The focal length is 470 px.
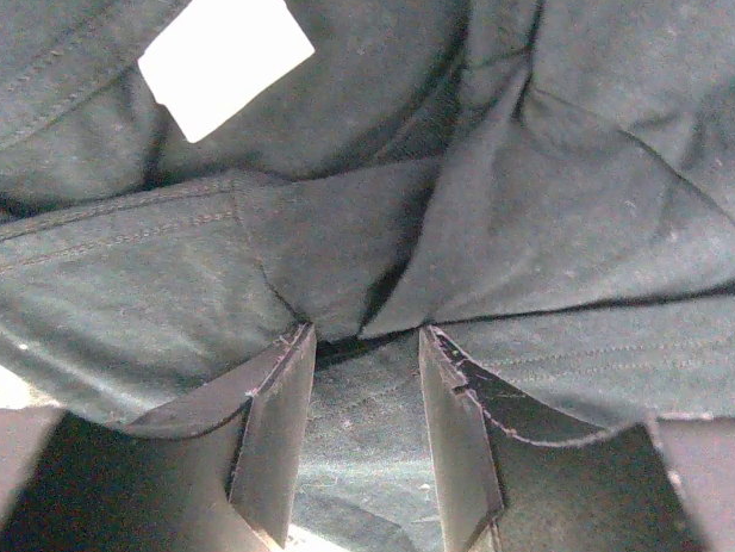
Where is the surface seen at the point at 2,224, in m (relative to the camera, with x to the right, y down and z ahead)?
(-0.095, -0.013, 0.120)

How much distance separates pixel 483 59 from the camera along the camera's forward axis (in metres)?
0.108

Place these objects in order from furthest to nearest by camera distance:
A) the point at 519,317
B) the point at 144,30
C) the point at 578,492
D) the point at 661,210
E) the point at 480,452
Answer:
the point at 519,317 > the point at 661,210 > the point at 144,30 > the point at 480,452 > the point at 578,492

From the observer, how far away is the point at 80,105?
0.106 m

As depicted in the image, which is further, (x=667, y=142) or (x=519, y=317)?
(x=519, y=317)

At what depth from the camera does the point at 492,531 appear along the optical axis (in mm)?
68

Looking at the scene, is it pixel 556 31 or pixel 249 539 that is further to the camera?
pixel 556 31

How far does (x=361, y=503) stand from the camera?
0.204 meters

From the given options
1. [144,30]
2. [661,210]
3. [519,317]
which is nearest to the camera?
[144,30]

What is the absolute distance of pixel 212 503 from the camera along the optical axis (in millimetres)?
64

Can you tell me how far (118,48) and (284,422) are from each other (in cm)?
9.2

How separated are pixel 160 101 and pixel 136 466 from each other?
0.293ft

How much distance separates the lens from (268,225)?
0.127 meters

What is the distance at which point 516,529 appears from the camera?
62 mm

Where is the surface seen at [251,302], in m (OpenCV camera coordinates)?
(-0.035, 0.008, 0.139)

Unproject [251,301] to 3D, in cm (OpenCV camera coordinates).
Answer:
(-3.5, 0.7, 13.9)

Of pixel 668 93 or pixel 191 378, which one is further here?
pixel 191 378

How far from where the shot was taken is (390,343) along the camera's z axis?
0.152m

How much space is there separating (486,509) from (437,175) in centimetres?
8.1

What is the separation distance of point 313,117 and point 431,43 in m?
0.032

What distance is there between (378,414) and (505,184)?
0.281 feet

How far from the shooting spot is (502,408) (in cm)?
8.4

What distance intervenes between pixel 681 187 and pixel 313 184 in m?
0.098
